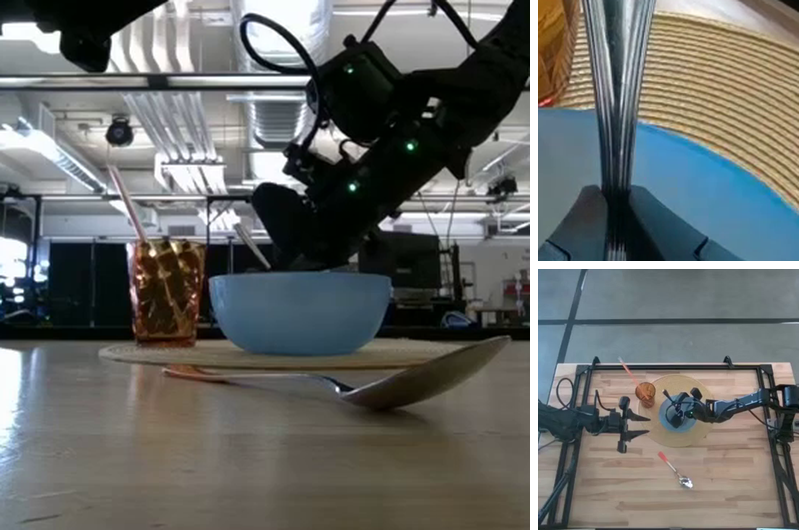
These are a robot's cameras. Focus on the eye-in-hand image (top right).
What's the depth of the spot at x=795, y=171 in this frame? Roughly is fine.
Roughly 22 cm.
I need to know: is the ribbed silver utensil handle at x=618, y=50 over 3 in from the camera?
yes
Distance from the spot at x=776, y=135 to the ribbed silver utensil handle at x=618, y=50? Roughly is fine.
Roughly 15 cm.
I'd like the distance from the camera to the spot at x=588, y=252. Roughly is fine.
7 cm or so.
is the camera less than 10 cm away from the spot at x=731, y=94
no
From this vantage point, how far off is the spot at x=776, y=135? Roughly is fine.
23 cm or so.
